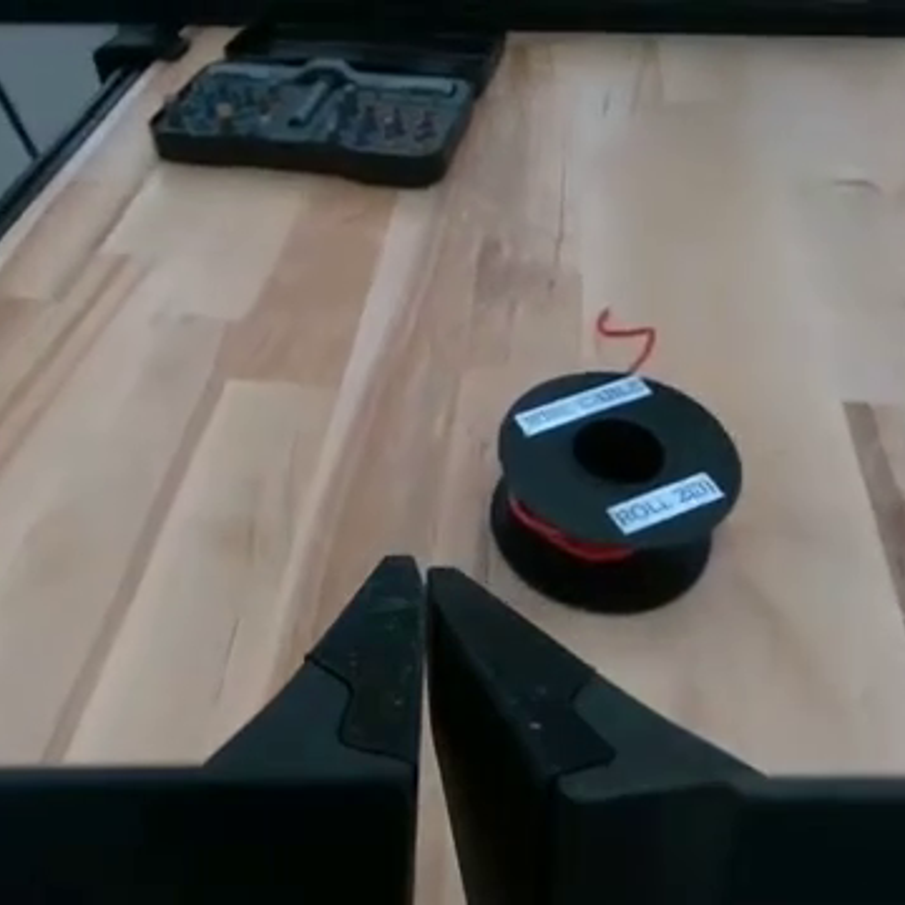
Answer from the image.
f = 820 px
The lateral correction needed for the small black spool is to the right.
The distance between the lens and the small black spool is 22.0 centimetres.
